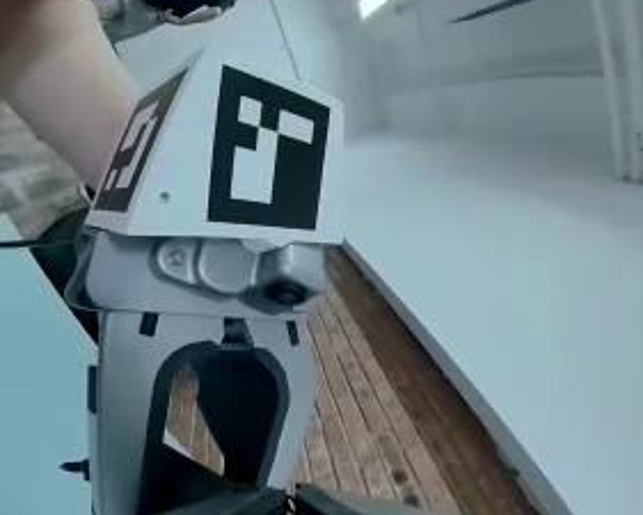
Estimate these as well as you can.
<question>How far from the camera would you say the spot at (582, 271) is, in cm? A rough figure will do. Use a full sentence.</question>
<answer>From the viewpoint of this photo, the spot at (582, 271) is 83 cm away.</answer>
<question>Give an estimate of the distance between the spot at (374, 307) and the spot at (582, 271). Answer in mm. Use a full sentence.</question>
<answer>The straight-line distance between the spot at (374, 307) and the spot at (582, 271) is 645 mm.</answer>
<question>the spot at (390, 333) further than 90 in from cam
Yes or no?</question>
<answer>no</answer>
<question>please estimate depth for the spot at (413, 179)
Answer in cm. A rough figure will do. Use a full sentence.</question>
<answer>In this image, the depth of the spot at (413, 179) is roughly 185 cm.</answer>
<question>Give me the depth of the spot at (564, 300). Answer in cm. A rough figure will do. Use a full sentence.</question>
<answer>The estimated depth of the spot at (564, 300) from the camera is 77 cm.</answer>
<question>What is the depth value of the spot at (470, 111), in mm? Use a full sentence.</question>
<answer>In this image, the depth of the spot at (470, 111) is roughly 2458 mm.</answer>
